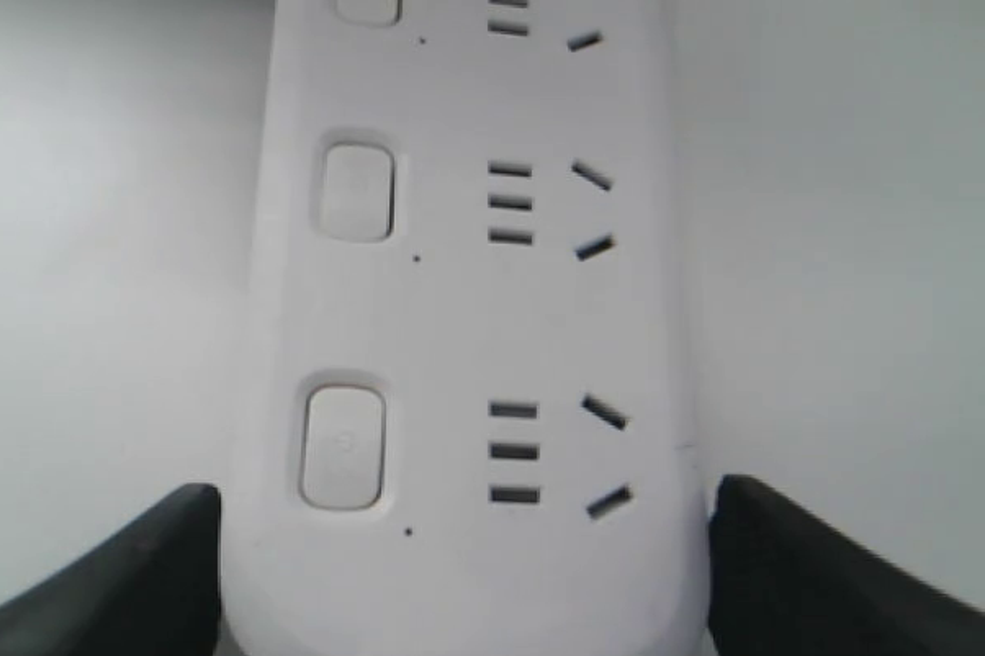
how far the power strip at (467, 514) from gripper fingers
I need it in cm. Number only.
1.0
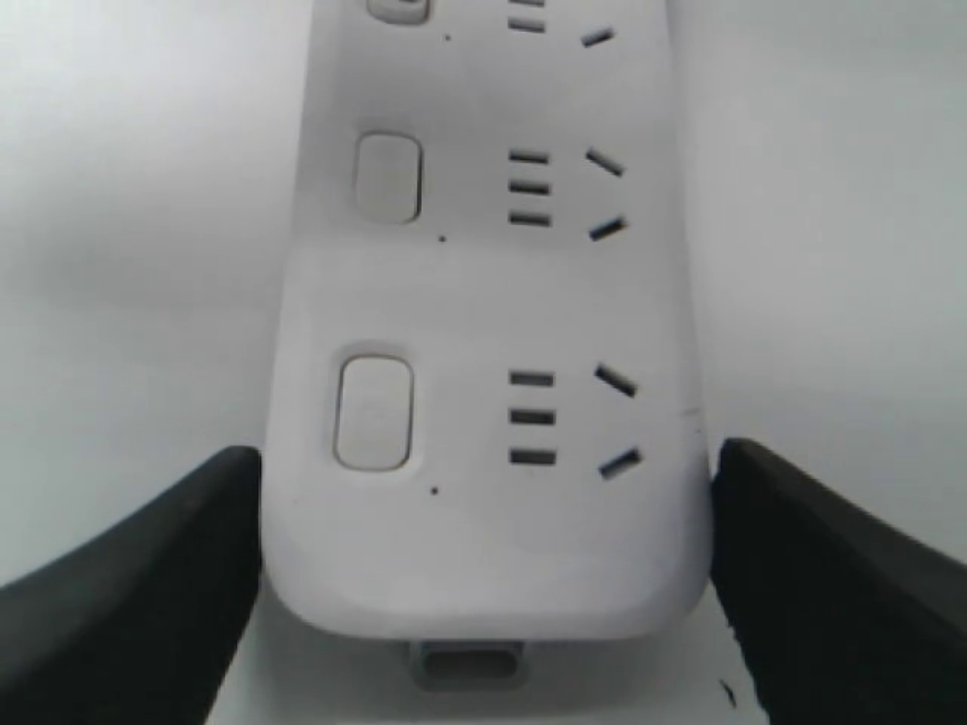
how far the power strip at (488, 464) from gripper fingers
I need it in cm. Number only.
1.1
